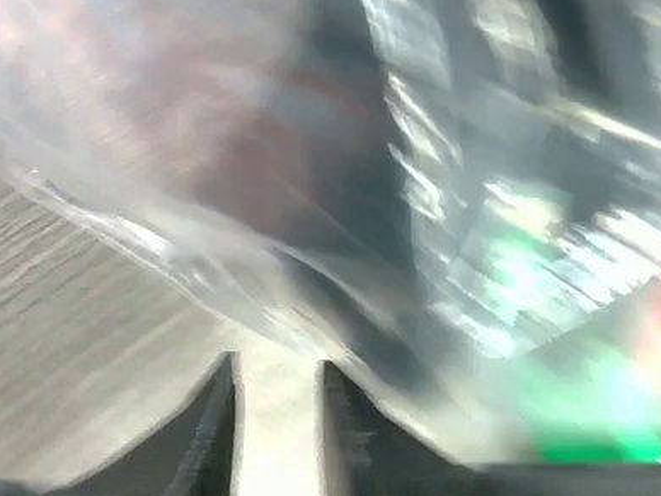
The estimated depth of the point at column 118, row 413 from the camera is 185 millimeters.
Along the camera's viewing axis, the point at column 2, row 215 is 172 millimeters out.
Of the point at column 438, row 472 and the point at column 17, row 183, nearest the camera position is the point at column 438, row 472.
The Euclidean distance from the point at column 2, row 215 to the point at column 438, row 472 measures 139 millimeters.
The camera sees the point at column 87, row 389 at a depth of 181 millimeters.
